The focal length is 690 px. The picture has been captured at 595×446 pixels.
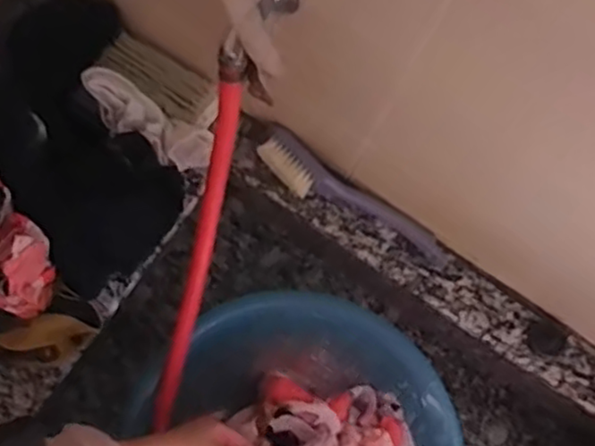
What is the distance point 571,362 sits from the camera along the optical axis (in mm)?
711

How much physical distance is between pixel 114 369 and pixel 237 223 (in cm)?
23.9

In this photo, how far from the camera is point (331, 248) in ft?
2.87

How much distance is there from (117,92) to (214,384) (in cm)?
34.3

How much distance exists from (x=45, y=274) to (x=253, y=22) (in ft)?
0.99

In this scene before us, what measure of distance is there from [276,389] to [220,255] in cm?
22.8

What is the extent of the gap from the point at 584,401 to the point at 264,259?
392 millimetres

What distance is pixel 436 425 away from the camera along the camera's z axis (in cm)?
74.3

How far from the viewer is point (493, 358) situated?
33.99 inches

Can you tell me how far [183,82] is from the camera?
704mm

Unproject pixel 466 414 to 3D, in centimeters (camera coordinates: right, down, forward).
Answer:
(20.3, 23.4, 84.3)

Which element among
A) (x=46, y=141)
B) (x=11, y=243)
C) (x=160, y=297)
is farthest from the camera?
(x=160, y=297)

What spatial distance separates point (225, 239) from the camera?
868 millimetres

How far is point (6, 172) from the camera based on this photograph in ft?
1.94

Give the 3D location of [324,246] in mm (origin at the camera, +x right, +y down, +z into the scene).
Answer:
(31, 30, 874)

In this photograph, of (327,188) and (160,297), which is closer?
(327,188)

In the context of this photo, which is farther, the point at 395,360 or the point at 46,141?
the point at 395,360

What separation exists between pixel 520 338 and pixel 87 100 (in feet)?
1.66

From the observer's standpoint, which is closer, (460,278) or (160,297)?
(460,278)

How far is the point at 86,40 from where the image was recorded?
68.8 centimetres

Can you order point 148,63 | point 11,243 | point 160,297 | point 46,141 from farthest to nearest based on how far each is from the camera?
point 160,297 → point 148,63 → point 46,141 → point 11,243

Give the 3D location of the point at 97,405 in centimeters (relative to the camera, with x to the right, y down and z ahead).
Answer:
(-24.4, 22.1, 79.9)

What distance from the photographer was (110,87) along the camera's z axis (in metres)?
0.67
